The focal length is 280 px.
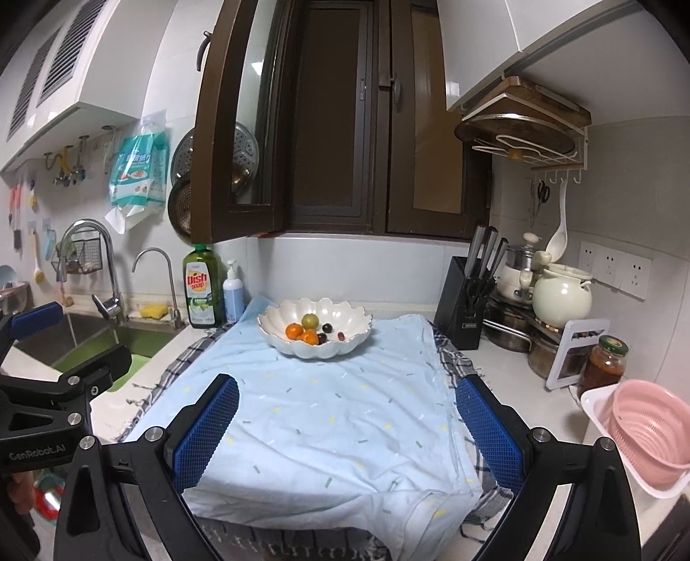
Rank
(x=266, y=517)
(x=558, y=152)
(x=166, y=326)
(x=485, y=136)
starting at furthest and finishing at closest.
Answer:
(x=166, y=326) > (x=485, y=136) > (x=558, y=152) > (x=266, y=517)

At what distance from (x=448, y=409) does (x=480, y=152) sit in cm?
79.0

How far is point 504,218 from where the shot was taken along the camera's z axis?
0.76 meters

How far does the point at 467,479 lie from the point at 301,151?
965mm

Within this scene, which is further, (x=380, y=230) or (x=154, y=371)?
(x=380, y=230)

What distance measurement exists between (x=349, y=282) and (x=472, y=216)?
1.514 ft

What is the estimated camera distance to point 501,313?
668mm

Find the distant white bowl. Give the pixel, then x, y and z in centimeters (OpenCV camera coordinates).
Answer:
[276,320], at (-18.4, 10.6, 71.7)

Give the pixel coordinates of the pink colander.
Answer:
(652, 429)

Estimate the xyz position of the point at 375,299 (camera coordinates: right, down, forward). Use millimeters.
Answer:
(92, 57, 824)

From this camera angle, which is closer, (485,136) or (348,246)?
(485,136)

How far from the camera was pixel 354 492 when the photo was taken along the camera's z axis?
27.0 cm

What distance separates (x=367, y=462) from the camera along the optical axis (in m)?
0.32

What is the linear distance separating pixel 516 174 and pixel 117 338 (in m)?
1.44

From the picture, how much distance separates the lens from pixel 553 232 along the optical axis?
0.57 m

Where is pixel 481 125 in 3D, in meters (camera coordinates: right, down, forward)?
(0.333, -0.388, 0.542)

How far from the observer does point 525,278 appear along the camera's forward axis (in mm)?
500

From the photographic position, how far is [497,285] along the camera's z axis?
0.68 metres

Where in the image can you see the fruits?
(311,329)

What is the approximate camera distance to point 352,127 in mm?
828
